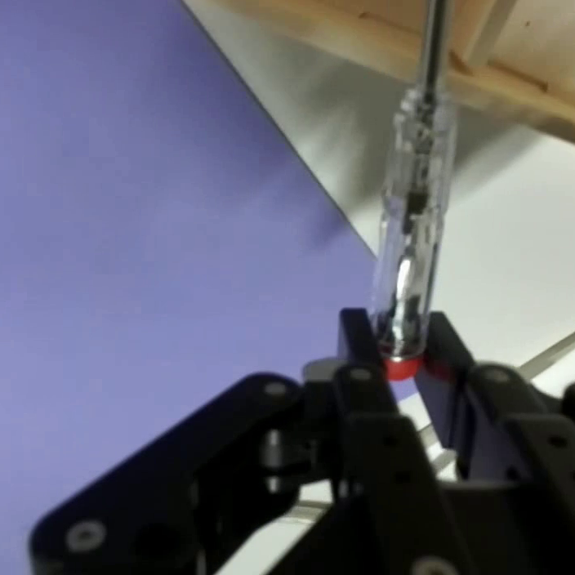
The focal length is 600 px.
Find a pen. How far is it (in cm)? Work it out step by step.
Position in the image: (412, 207)
Endpoints: (384, 179), (448, 188)
Size in pixels = √((448 - 384)² + (188 - 179)²) = 65 px
Actual size ≈ 1.6 cm
Depth = focal length · actual size / size in pixels = 600 · 1.6 / 65 = 14.8 cm
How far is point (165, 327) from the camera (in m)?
0.24
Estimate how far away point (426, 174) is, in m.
0.14
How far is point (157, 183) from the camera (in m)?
0.20
